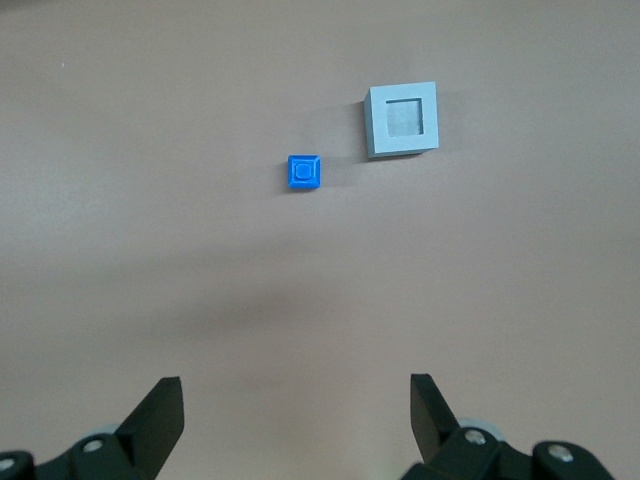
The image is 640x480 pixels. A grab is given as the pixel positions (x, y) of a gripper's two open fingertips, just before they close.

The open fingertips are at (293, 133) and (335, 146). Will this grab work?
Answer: No

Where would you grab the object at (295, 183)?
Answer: [[282, 172], [325, 172]]

